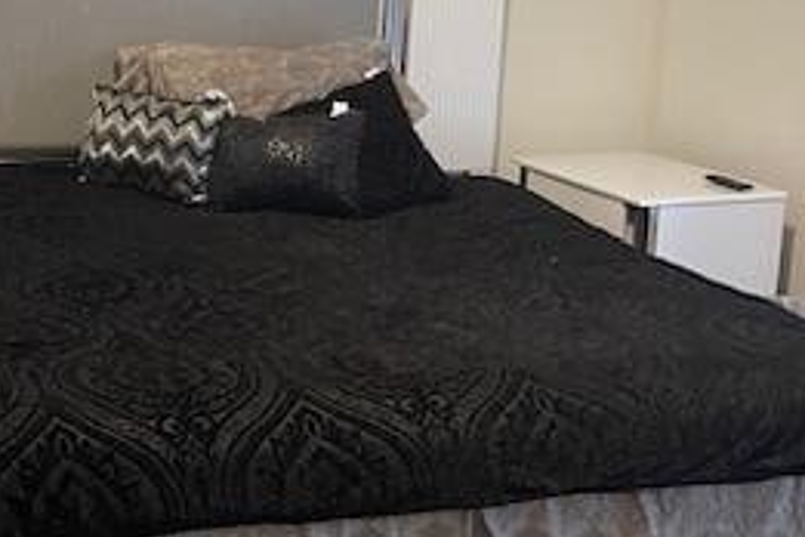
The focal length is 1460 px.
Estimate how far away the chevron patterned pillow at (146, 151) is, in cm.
349.8
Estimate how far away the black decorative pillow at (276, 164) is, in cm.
334.6
